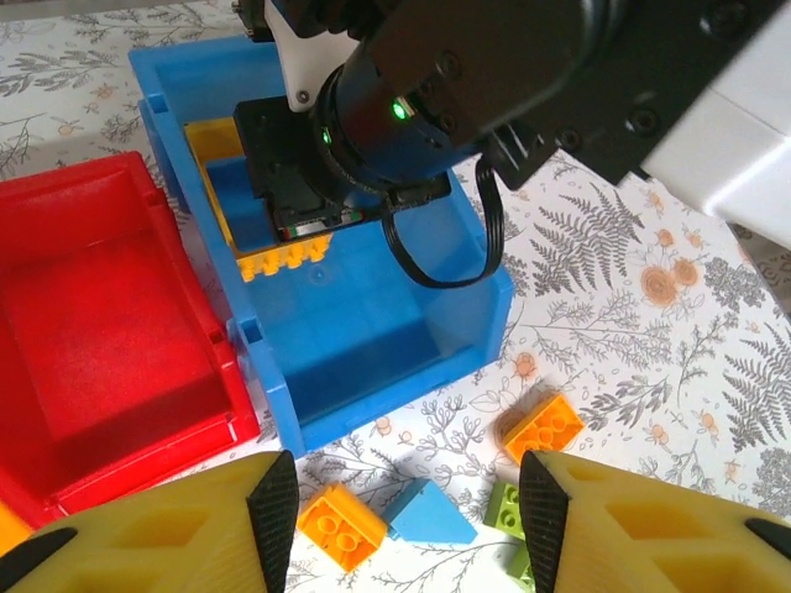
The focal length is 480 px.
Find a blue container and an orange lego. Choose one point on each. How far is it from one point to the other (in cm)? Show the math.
Blue container: pixel (372, 395), depth ≈ 29.7 cm
Orange lego: pixel (336, 525), depth ≈ 29.6 cm
Gap in the image plane ≈ 8.3 cm
Depth gap = 29.7 − 29.6 = 0.1 cm
Straight-line distance = √(gap in the image plane² + depth gap²) = √(8.3² + 0.1²) = 8.3 cm
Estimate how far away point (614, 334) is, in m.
0.430
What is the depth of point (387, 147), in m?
0.170
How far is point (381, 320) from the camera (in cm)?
36.9
